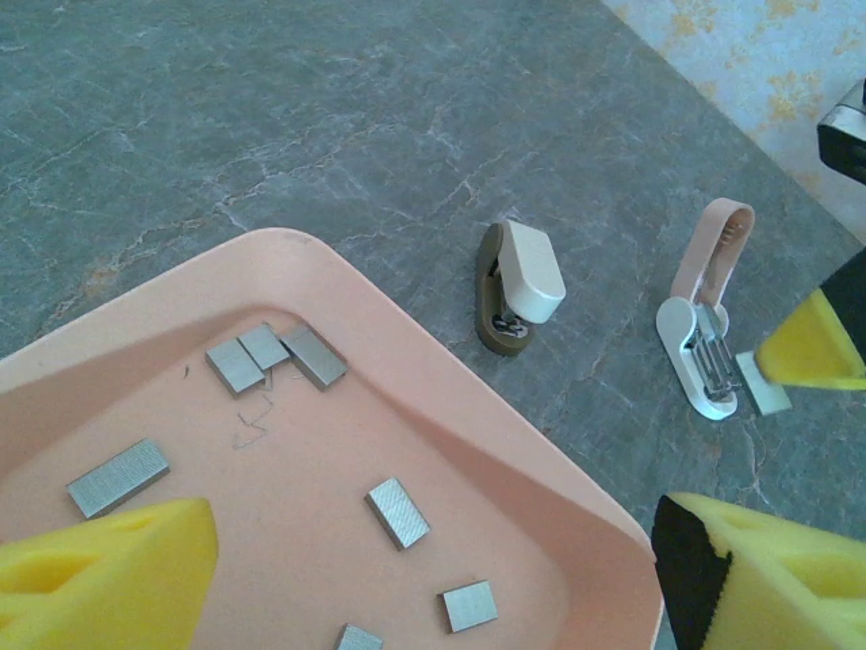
- After a 20 centimeters push forward along its pointing axis, is the end effector still shy of the stapler at pixel [518, 278]?
A) Yes
B) No
- B) No
- Robot self-check: advance 13 centimeters in gripper direction; still short of the salmon-pink shallow rectangular plastic tray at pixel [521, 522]?
A) Yes
B) No
- B) No
- Tell me if the salmon-pink shallow rectangular plastic tray is further right than the fingers.
A) Yes
B) No
- A) Yes
- On which side, left or right, of the fingers is the stapler at pixel [518, 278]?
A) right
B) left
- A) right
